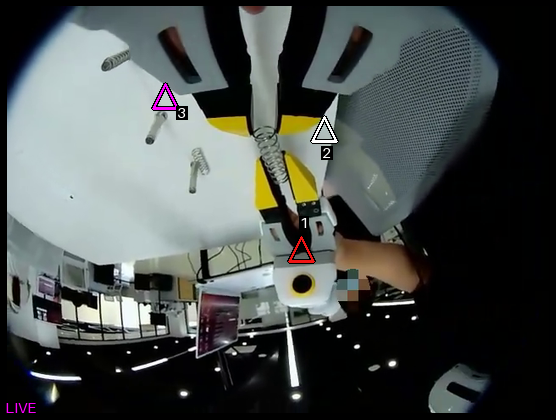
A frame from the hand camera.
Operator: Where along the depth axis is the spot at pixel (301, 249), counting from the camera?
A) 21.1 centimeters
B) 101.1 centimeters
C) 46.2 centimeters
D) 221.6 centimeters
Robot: A)
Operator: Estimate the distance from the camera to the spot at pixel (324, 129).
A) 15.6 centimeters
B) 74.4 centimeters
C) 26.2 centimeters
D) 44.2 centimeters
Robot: C)
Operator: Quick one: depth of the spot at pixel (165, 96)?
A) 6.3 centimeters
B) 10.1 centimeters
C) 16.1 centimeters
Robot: C)
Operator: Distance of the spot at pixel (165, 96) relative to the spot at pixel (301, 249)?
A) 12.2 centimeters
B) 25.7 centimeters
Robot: B)
